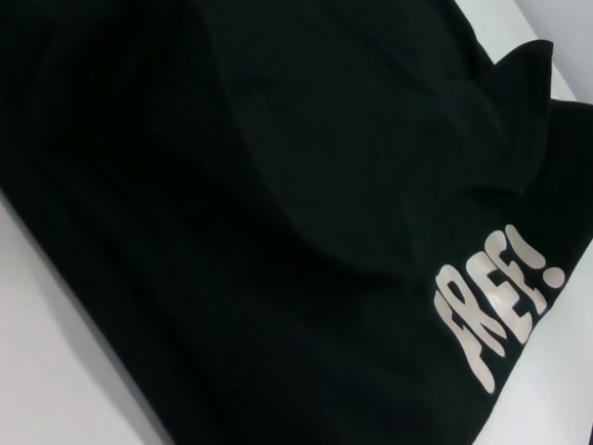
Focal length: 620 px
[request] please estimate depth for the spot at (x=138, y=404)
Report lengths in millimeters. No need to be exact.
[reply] Looks like 170 mm.
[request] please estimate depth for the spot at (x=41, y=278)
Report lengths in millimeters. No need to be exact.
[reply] Looks like 167 mm.
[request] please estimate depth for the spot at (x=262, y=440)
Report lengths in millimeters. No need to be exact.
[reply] Looks like 188 mm.
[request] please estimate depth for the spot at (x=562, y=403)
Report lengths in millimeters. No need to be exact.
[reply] Looks like 361 mm.
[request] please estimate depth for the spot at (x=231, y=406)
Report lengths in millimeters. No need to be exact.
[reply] Looks like 186 mm.
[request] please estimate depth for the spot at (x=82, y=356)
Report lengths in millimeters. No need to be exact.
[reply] Looks like 165 mm.
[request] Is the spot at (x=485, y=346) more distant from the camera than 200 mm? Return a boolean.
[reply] true
